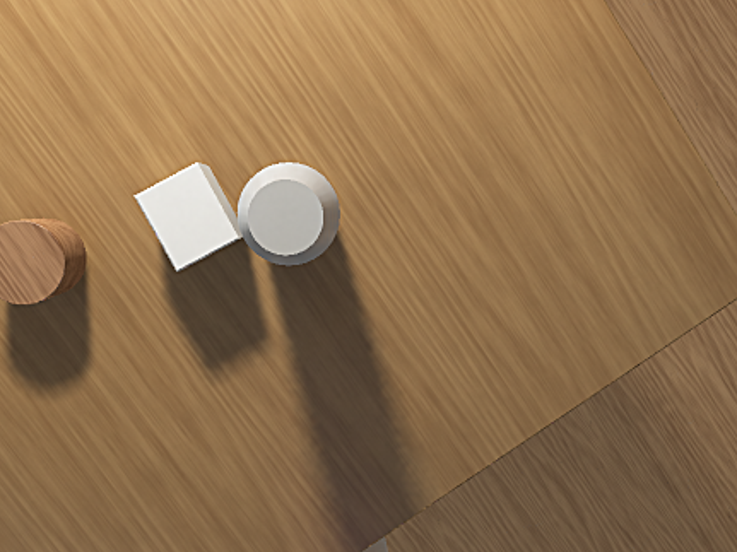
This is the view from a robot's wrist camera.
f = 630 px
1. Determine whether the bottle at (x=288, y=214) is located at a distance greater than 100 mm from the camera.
Yep
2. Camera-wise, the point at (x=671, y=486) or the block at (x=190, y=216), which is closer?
The closer one is the block at (x=190, y=216).
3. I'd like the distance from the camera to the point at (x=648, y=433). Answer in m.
About 1.386 m from the camera.
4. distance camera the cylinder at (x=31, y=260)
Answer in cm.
It's 35.1 cm away.
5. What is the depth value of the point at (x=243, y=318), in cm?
40.5 cm from the camera.
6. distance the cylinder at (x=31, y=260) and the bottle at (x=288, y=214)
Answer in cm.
Close to 19.5 cm.
